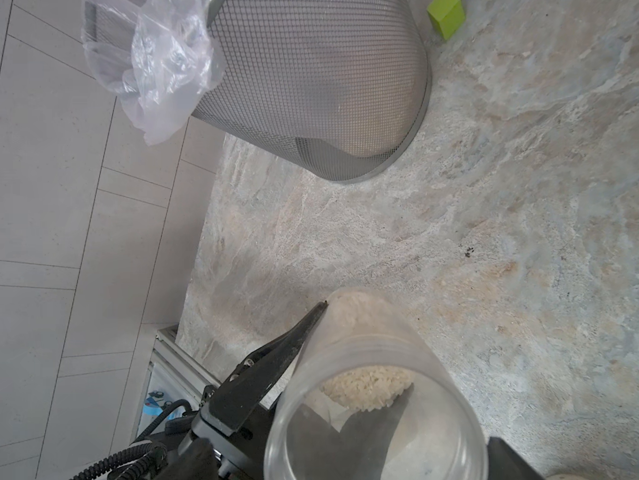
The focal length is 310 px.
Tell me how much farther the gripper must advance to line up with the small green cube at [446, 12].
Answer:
39.6 centimetres
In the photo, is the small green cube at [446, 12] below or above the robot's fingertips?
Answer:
Above
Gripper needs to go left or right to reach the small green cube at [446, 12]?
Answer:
Right
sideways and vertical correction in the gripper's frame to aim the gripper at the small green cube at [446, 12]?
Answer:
Right by 11.7 centimetres; up by 17.7 centimetres
